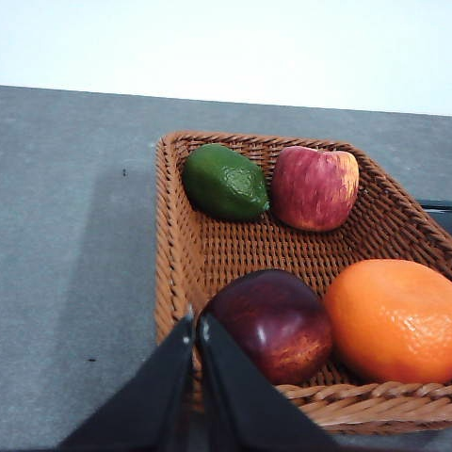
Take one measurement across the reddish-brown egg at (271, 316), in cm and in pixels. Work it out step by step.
Real span ~ 5.8 cm
Endpoints: (236, 280), (320, 366)
Apparent span = sqrt((320 - 236)**2 + (366 - 280)**2) = 120 px
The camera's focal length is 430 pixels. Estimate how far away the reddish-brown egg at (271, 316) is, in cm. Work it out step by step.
Distance = focal length * real span / apparent span = 430 * 5.8 / 120 = 20.8 cm
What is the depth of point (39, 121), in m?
0.568
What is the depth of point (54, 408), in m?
0.227
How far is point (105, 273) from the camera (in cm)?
32.2
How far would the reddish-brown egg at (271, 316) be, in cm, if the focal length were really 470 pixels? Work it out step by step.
Distance = focal length * real span / apparent span = 470 * 5.8 / 120 = 22.7 cm
